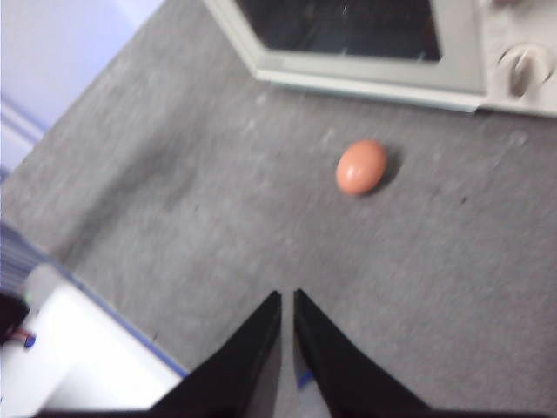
How big is the sideways gap from the hand to the egg, and which way, in centimeters? Return JSON. Use signs: + is right.
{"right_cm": 7.0}
If the gripper moves 20 centimeters in the direction it points, is it still short of the egg, or not? Return JSON.
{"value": true}
